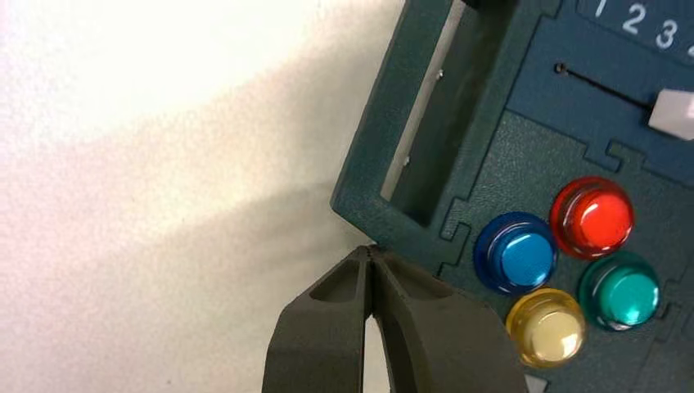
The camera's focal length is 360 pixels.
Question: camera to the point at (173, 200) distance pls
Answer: 20.0 centimeters

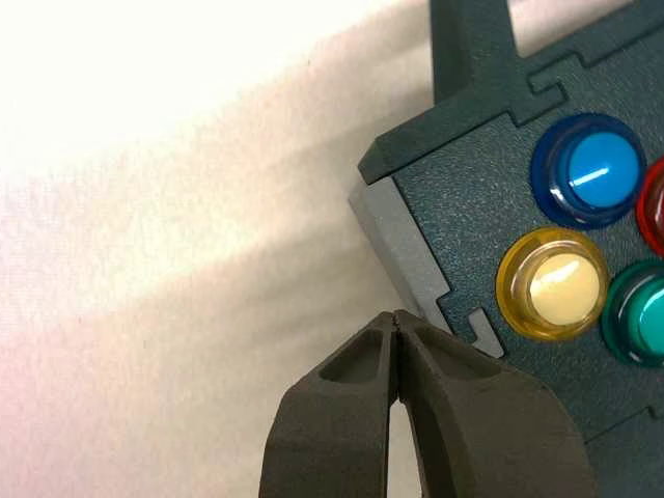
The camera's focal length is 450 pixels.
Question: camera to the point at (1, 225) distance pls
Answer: 20.2 centimeters

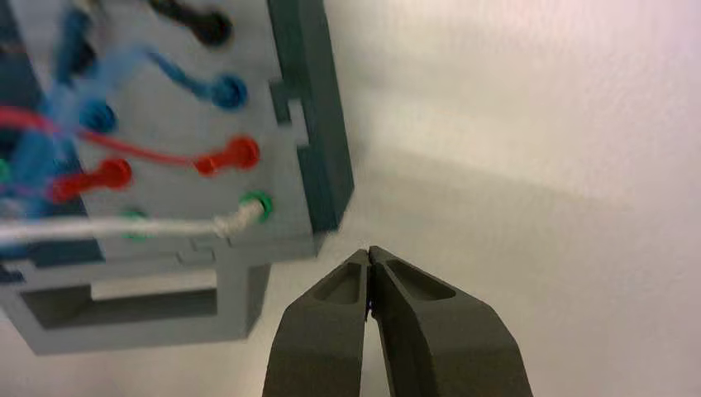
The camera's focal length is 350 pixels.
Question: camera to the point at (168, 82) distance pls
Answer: 13.8 centimeters

